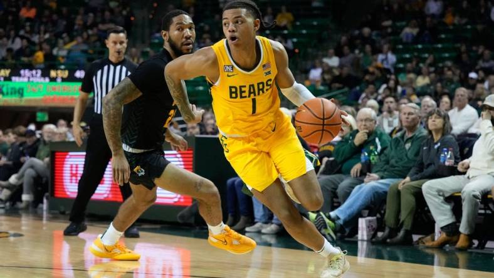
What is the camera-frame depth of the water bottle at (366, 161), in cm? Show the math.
Edge pixels: (363, 150), (365, 174)
Actual size across the line of sight ≈ 26.9 cm
Size in the image = √((365 − 363)² + (174 − 150)²) = 24 px
Focal length ≈ 710 px
Distance from the camera = focal length × actual size / size in the image = 710 × 26.9 / 24 = 795.8 cm
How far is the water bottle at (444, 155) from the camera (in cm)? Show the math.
Edge pixels: (446, 148), (441, 163)
Actual size across the line of sight ≈ 16.9 cm
Size in the image = √((446 − 441)² + (163 − 148)²) = 16 px
Distance from the camera = focal length × actual size / size in the image = 710 × 16.9 / 16 = 749.9 cm
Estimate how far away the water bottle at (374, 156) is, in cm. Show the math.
Edge pixels: (373, 146), (372, 164)
Actual size across the line of sight ≈ 20.9 cm
Size in the image = √((373 − 372)² + (164 − 146)²) = 18 px
Distance from the camera = focal length × actual size / size in the image = 710 × 20.9 / 18 = 824.4 cm
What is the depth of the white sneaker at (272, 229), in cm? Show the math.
Edge pixels: (261, 229), (282, 229)
Actual size across the line of sight ≈ 24.5 cm
Size in the image = 282 − 261 = 21 px
Distance from the camera = focal length × actual size / size in the image = 710 × 24.5 / 21 = 828.3 cm
